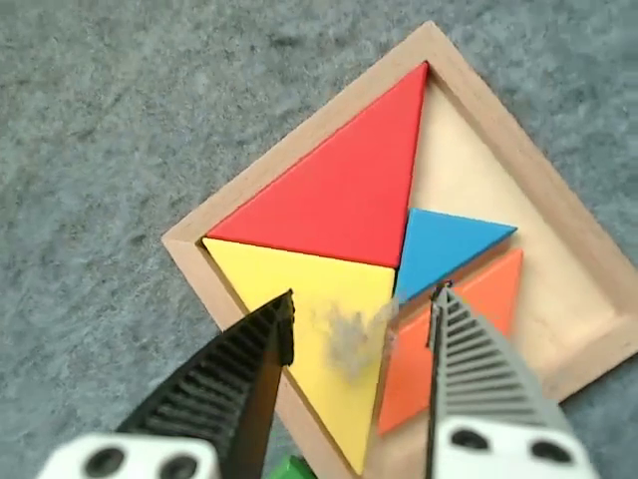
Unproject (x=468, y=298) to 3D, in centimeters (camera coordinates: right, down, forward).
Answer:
(4.9, 1.9, 14.7)

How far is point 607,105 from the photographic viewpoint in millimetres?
148

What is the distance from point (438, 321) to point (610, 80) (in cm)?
10.5

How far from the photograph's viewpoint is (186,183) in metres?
0.17

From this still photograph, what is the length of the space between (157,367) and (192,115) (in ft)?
0.32

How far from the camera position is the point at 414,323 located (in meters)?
0.15

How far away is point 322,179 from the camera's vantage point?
0.503 ft

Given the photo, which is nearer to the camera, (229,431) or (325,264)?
(229,431)

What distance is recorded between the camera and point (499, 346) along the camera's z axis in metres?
0.10

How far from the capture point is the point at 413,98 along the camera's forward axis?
150 millimetres

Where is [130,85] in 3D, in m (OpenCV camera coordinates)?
(-0.074, -0.060, 0.177)

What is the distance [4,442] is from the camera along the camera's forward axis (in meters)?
0.18

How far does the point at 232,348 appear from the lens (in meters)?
0.10

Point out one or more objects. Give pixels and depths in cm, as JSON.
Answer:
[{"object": "large yellow triangle", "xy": [300, 280], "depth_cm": 15.3}, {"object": "large red triangle", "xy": [344, 191], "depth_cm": 15.2}, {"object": "square wooden tray", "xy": [518, 131], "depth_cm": 14.4}, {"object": "small blue triangle", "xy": [444, 244], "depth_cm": 14.6}]

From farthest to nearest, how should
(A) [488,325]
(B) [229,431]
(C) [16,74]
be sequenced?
(C) [16,74]
(A) [488,325]
(B) [229,431]

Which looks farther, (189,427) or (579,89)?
(579,89)

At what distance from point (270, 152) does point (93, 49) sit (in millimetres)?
89

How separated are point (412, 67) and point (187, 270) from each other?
10.4 centimetres
